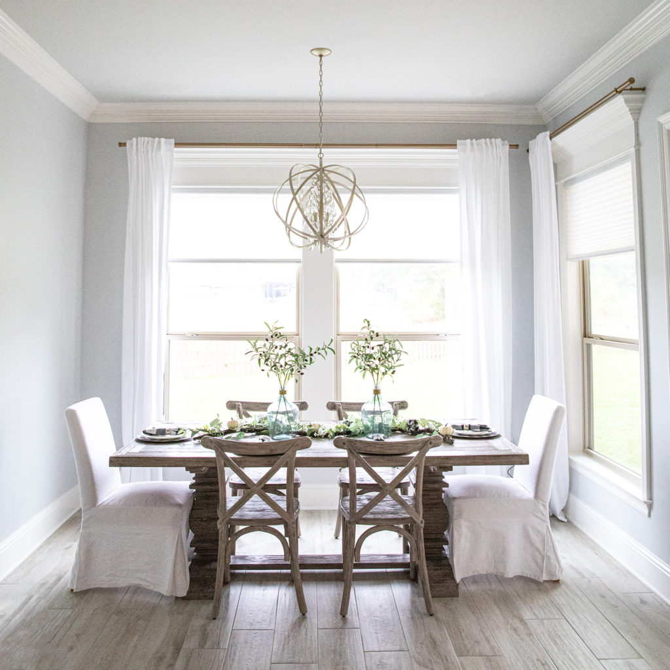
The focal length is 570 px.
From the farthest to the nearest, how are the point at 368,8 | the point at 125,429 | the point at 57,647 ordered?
the point at 125,429 → the point at 368,8 → the point at 57,647

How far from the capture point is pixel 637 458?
331 cm

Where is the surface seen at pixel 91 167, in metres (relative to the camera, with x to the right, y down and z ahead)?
(-1.77, -1.22, 4.12)

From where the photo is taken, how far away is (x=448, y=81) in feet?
12.1

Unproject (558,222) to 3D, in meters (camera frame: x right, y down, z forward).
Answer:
(1.56, -0.79, 3.95)

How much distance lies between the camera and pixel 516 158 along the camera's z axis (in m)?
4.20

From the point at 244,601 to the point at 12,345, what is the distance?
1892 mm

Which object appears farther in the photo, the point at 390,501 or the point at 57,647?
the point at 390,501

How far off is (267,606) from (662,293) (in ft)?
8.11

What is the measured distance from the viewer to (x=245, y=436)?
2.99 meters

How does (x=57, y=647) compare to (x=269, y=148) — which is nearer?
(x=57, y=647)

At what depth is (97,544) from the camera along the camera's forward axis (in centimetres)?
277

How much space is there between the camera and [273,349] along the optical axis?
3.08 meters

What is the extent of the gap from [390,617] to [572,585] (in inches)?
39.5

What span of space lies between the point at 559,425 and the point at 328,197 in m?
1.67

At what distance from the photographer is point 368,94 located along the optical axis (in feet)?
12.8

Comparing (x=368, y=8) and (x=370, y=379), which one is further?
(x=370, y=379)

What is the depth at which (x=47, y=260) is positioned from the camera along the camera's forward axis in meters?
3.56

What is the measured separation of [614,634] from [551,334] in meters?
1.93

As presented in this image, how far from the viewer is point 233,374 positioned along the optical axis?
4305mm

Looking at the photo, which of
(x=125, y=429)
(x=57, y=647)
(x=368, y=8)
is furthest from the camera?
(x=125, y=429)

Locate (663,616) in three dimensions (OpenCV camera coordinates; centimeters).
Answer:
(149, 128, 258)

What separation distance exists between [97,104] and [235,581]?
3344 millimetres
